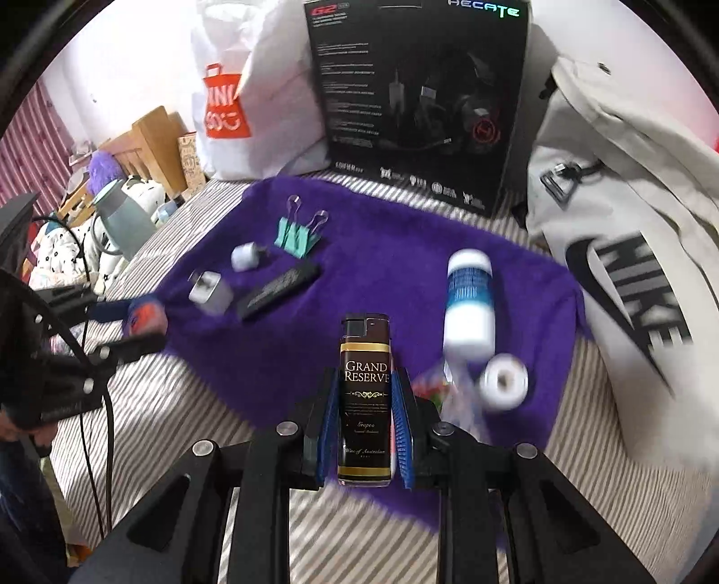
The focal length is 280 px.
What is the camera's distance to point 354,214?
0.26 m

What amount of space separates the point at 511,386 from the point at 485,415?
0.03 metres

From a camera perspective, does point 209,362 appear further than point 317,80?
No

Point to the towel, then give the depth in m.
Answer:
(382, 251), 0.245 m

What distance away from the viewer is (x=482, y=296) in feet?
0.57

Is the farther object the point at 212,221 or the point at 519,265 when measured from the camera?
the point at 212,221

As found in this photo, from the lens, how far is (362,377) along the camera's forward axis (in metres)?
0.12

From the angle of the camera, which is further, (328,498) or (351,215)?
(351,215)

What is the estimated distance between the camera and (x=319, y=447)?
7.0 centimetres

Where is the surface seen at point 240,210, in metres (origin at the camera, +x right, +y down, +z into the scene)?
(-0.135, -0.102, 0.265)

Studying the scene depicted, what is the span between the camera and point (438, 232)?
22.3cm

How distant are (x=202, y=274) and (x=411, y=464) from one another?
25.8 cm

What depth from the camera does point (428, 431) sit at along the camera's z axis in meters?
0.08

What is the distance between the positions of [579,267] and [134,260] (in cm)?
53.7

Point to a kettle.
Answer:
[119,215]

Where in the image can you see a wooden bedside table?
(148, 148)

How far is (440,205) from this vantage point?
284 millimetres

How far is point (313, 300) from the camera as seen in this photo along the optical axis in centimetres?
22.5

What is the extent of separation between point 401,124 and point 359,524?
336 millimetres

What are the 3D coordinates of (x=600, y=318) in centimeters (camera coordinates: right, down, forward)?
(17.6, 1.0, 15.1)
